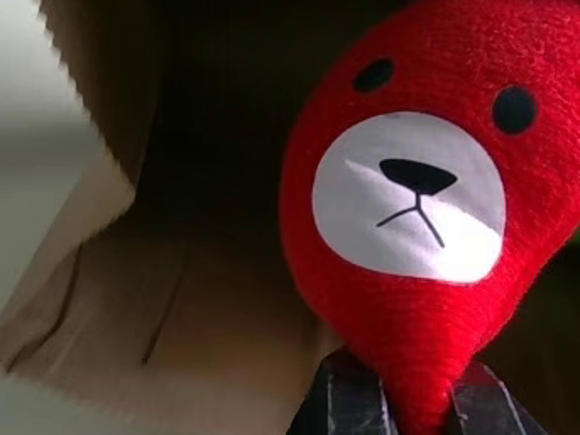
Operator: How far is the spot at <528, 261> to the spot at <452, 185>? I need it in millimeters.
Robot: 16
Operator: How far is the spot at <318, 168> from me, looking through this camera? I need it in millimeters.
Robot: 98
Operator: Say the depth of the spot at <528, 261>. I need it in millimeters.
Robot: 91
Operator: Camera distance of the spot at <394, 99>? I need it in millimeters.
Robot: 98
